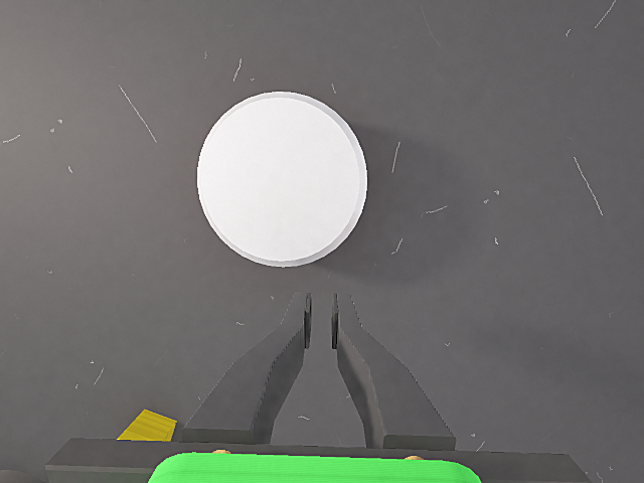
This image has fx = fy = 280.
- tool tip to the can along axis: 2cm
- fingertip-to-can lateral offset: 2cm left
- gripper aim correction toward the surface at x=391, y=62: 4cm right / 12cm up
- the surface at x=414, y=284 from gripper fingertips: 7cm
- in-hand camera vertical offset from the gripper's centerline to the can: 6cm up
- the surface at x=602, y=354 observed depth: 17cm
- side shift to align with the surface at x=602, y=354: 17cm right
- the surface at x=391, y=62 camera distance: 15cm
